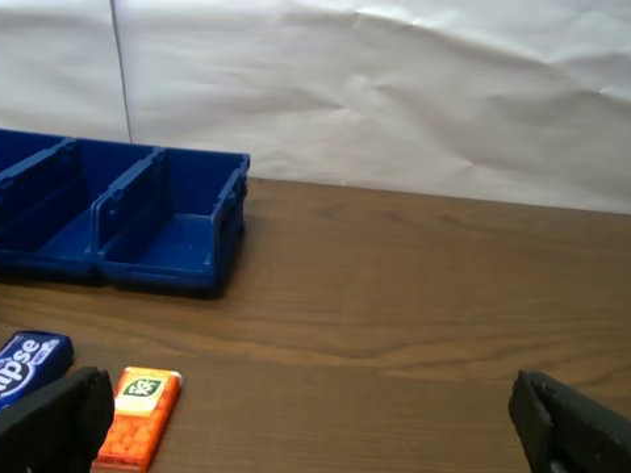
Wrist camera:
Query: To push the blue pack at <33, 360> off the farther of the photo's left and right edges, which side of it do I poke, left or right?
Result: left
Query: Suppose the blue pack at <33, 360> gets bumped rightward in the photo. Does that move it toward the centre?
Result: yes
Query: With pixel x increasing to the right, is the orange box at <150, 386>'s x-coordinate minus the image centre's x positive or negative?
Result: negative
